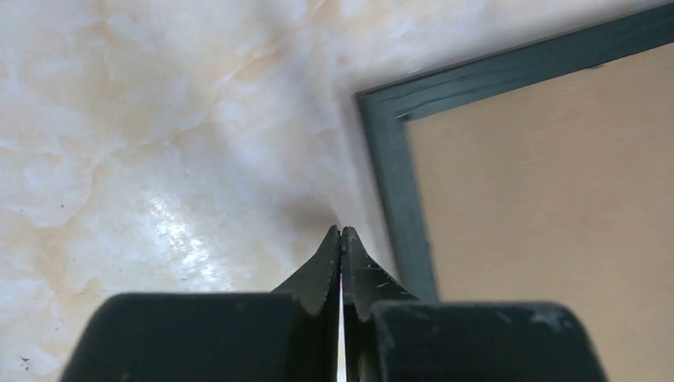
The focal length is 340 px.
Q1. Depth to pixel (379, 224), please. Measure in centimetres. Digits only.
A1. 16

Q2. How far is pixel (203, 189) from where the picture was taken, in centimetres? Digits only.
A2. 14

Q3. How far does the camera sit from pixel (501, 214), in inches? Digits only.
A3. 7

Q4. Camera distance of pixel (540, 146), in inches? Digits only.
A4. 6

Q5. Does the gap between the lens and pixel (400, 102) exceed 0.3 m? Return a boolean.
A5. false

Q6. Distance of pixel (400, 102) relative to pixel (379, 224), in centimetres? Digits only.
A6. 6

